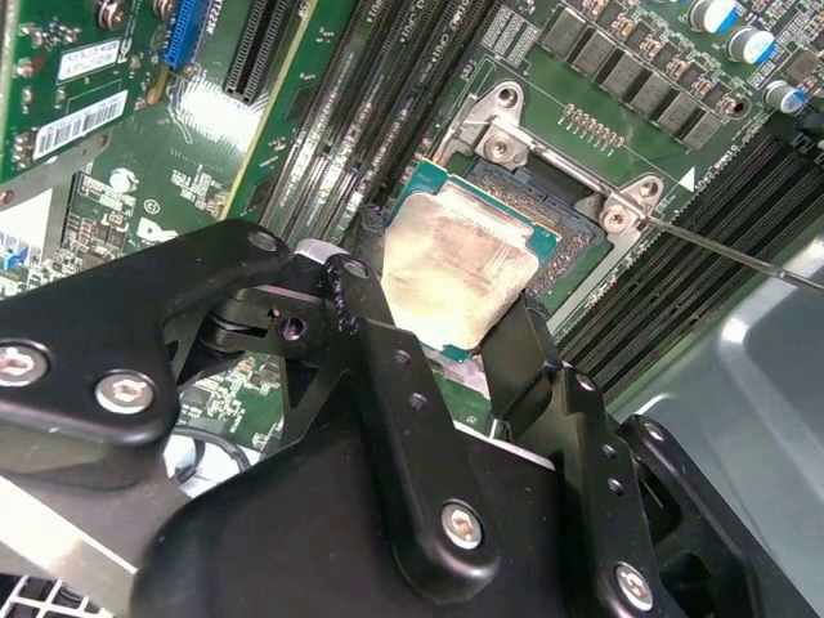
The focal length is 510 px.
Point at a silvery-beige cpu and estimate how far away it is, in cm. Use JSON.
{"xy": [457, 263], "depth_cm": 14.1}
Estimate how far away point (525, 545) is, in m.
0.074
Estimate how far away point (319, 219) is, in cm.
17.0
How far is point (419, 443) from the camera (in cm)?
7.1
